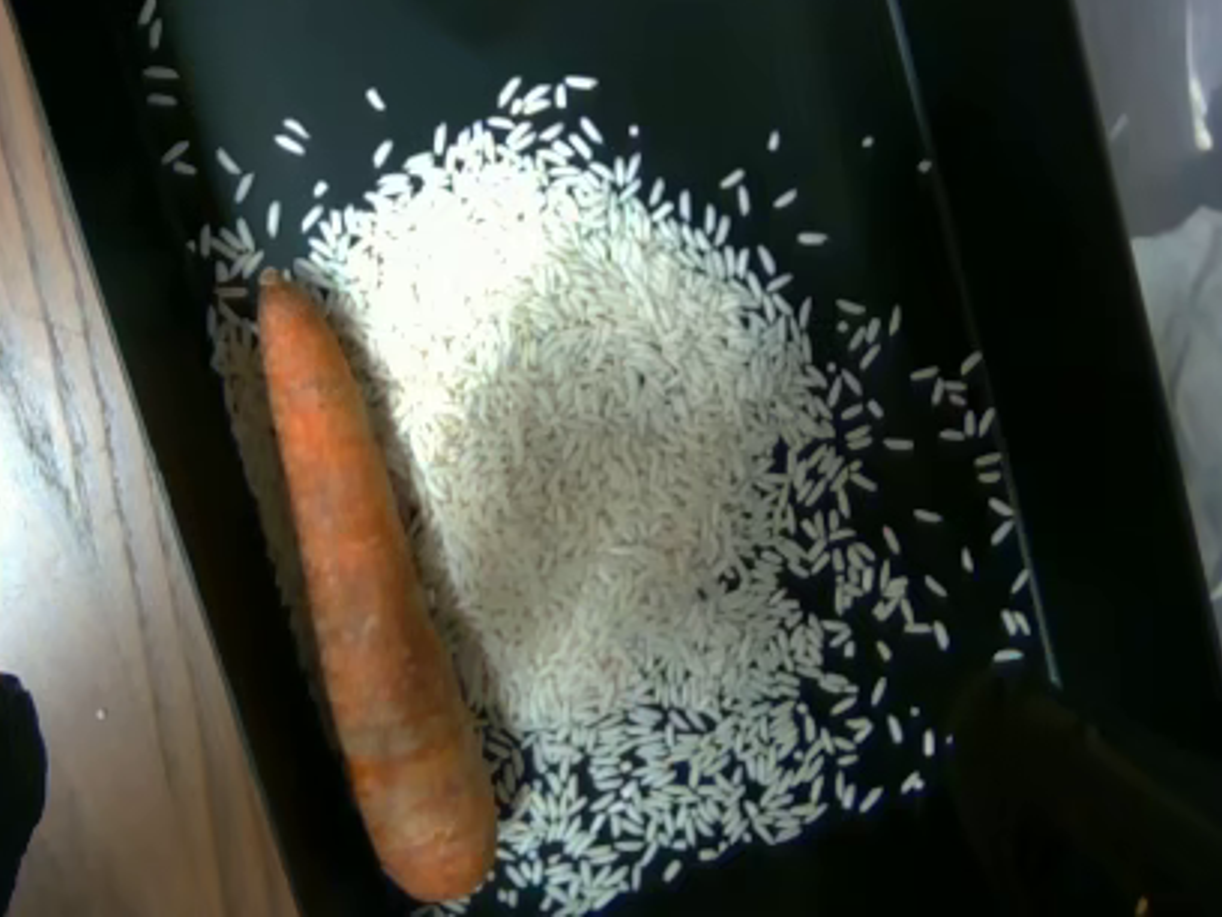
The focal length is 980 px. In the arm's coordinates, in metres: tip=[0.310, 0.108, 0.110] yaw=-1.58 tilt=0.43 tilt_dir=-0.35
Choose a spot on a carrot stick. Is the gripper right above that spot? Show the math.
Carrot stick: pixel (417, 777)
Where the gripper would land: (407, 521)
Error right in the picture ≈ 0.001 m
Error up in the picture ≈ -0.046 m
Picture right, in the arm's axes = (cos(yaw), sin(yaw)) = (cos(-1.58), sin(-1.58)) = (-0.009, -1.000)
Picture up, in the arm's axes = (-sin(yaw), cos(yaw)) = (1.000, -0.009)
Move = error right · picture right + error up · picture up = 0.001 · (-0.009, -1.000) + (-0.046) · (1.000, -0.009) = (-0.046, -0.001) m
Target = tip + move = (0.310, 0.108) + (-0.046, -0.001) = (0.264, 0.107) m
Length of the move = √((-0.046)² + (-0.001)²) = 0.046 m
Lined up (within 0.02 m)? 0.046 ≥ 0.02, so no
